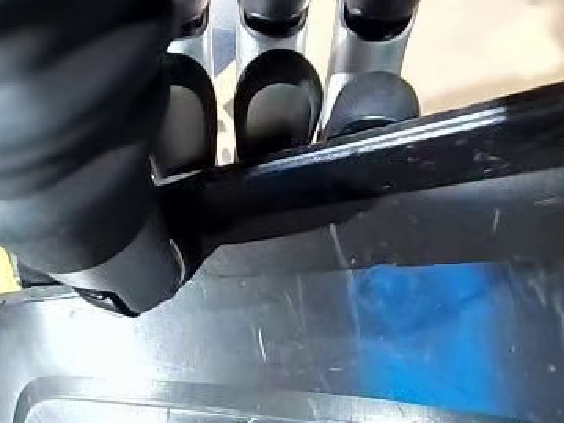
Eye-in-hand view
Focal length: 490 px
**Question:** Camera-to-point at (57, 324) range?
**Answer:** Approximately 157 mm

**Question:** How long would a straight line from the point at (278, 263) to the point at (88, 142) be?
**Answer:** Approximately 67 mm

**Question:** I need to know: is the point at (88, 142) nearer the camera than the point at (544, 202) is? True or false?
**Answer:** True

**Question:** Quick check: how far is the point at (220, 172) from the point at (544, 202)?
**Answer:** Approximately 65 mm

